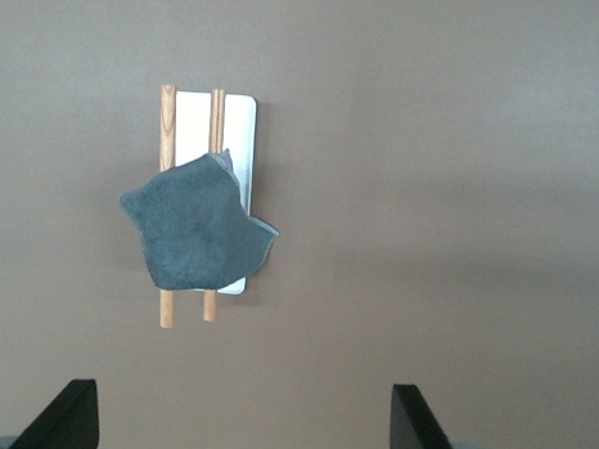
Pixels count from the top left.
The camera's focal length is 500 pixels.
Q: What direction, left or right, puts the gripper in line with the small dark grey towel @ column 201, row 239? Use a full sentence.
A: Compared with the jaws, the small dark grey towel @ column 201, row 239 is off to the left.
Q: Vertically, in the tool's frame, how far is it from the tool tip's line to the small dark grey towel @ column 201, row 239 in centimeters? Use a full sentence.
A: To line the gripper up with the small dark grey towel @ column 201, row 239 in its own frame, it must move 1.6 centimeters up.
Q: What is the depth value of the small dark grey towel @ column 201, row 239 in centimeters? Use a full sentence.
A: The small dark grey towel @ column 201, row 239 lies at roughly 49.6 centimeters from the camera.
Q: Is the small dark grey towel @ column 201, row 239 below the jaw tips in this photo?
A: No.
